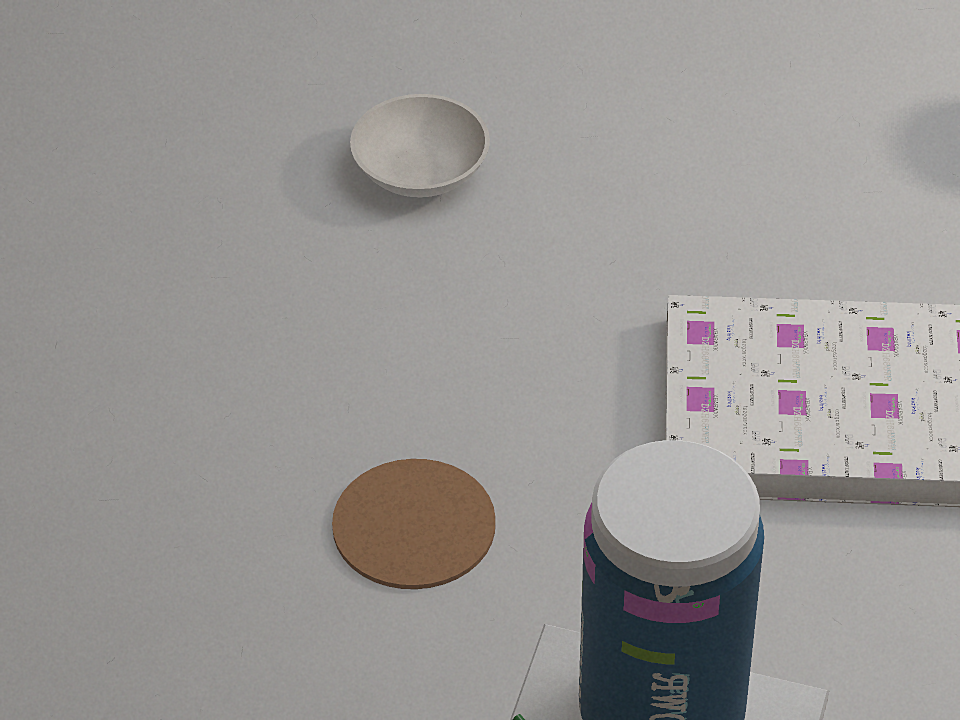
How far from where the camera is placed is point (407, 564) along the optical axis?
1.603m

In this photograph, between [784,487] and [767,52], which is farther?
[767,52]

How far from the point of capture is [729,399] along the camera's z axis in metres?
1.661

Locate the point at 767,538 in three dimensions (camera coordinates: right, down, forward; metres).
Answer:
(0.166, 0.103, 1.620)

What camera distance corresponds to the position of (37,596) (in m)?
1.595

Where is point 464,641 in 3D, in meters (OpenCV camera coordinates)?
(-0.009, 0.158, 1.571)

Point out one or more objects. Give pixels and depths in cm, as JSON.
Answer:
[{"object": "coaster", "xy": [414, 523], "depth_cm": 162.4}, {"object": "jar", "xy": [669, 586], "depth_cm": 110.9}]

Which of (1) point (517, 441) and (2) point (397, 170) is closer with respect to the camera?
(1) point (517, 441)

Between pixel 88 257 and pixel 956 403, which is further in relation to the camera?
pixel 88 257

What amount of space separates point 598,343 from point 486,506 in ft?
0.493

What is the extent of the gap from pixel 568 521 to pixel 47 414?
0.324 meters

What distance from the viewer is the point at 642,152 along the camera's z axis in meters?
1.842

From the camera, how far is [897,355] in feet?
5.525

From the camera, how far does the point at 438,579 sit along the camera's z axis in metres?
1.596

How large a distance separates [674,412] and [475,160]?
0.255 metres

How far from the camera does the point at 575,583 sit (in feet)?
5.243

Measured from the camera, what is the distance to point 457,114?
6.024 feet

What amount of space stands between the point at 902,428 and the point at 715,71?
1.166 ft
